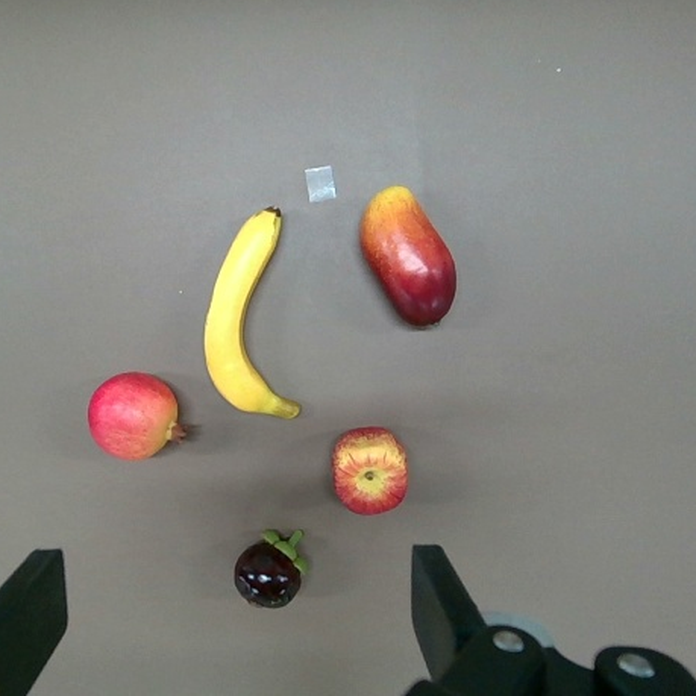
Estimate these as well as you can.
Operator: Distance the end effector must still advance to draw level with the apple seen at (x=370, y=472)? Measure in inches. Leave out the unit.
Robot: 12
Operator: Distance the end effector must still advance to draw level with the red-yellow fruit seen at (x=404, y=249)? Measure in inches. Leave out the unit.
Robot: 13
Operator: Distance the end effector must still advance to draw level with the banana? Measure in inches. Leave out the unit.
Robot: 14
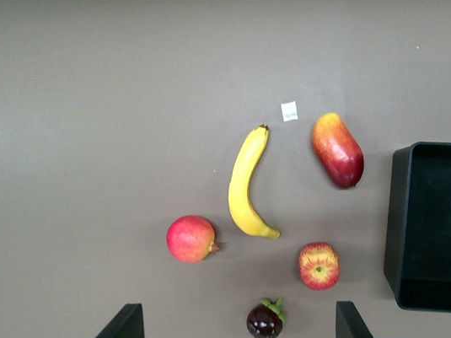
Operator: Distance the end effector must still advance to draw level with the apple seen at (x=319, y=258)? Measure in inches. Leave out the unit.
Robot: 13
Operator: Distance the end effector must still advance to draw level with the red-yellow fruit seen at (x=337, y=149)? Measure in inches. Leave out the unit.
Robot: 13
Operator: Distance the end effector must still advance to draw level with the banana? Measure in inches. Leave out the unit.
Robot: 15
